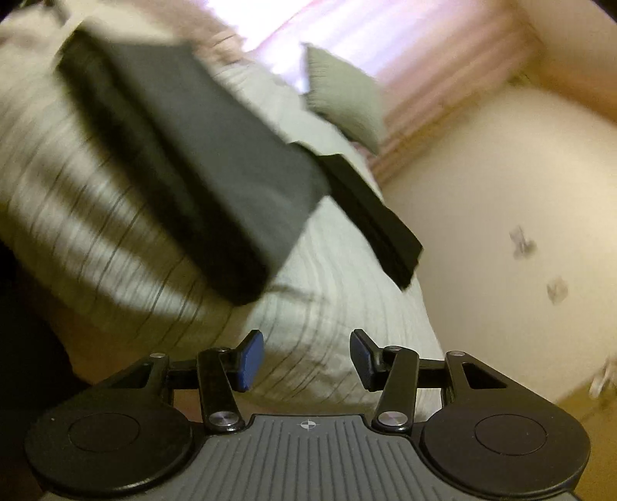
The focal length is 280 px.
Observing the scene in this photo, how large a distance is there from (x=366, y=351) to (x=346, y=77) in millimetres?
1106

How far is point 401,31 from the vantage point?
136.6 cm

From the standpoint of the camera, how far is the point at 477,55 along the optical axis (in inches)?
53.96

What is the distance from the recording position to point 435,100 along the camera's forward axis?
1690mm

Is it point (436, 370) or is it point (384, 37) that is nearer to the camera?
point (436, 370)

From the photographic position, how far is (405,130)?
1.881m

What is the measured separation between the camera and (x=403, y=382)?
0.234 feet

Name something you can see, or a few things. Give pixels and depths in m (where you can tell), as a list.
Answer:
- folded black cloth (373, 216)
- pale green square cushion (343, 92): 0.883 m
- white ribbed bedspread (340, 293)
- folded dark grey fabric garment (199, 154)

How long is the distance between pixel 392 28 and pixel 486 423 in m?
2.148

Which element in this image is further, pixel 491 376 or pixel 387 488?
pixel 491 376

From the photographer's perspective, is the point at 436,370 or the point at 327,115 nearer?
the point at 436,370

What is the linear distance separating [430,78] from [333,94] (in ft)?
4.317

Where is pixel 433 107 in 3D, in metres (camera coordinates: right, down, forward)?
(0.964, -1.163, 1.728)

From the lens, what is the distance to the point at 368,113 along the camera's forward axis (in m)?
0.945

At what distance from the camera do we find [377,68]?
1.587m

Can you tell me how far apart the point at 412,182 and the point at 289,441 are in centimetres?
217.8

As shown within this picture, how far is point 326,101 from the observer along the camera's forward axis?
0.846 metres

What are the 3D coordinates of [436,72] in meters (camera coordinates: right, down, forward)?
(0.947, -1.368, 1.536)
